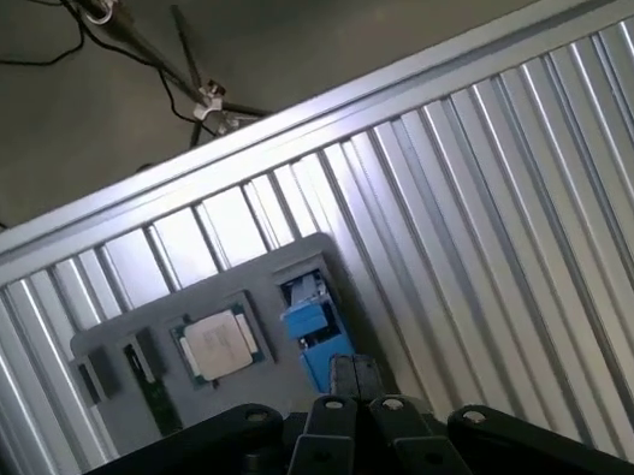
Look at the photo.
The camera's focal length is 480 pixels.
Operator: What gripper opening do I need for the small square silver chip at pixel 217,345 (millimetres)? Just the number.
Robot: 49
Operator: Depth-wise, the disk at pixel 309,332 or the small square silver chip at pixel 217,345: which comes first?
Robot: disk
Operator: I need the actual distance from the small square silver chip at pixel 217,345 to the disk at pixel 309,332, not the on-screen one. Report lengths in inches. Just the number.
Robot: 6.5
